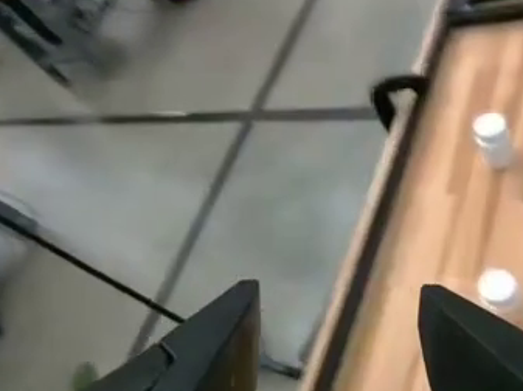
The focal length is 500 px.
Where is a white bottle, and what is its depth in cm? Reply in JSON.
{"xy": [492, 140], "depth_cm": 62.2}
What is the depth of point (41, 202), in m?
2.998
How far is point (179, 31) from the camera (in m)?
3.275
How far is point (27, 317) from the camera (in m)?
2.455
